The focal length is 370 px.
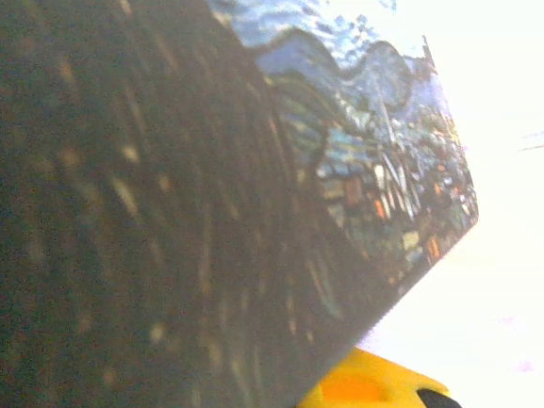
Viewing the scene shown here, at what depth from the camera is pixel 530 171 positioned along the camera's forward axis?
2.363 feet

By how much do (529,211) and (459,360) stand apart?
0.307 m

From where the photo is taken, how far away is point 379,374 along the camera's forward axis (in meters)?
0.067

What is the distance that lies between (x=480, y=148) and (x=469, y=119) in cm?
10.7

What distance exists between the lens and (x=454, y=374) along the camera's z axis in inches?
24.30

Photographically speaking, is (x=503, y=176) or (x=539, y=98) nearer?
(x=539, y=98)

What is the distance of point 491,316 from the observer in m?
0.639

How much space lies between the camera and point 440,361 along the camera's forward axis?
63.1 cm

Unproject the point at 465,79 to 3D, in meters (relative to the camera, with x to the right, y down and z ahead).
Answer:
(0.282, -0.182, 0.545)

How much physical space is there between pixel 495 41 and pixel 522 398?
53.8 cm

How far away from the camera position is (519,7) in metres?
0.451

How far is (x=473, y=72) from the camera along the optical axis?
0.533 m

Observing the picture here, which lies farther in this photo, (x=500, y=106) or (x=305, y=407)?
(x=500, y=106)

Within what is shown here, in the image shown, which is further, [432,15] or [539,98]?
[539,98]

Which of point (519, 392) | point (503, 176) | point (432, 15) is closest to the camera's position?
point (432, 15)

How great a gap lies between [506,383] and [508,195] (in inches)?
13.32

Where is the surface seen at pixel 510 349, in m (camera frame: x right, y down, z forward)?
(0.396, 0.241, 0.612)

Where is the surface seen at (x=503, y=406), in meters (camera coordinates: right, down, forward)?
(0.368, 0.321, 0.582)

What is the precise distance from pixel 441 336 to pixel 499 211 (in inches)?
10.39

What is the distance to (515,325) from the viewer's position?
0.623 m

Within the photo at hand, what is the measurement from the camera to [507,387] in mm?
591

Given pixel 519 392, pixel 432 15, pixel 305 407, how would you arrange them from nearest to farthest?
pixel 305 407 → pixel 432 15 → pixel 519 392

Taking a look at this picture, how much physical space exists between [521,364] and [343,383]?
702mm
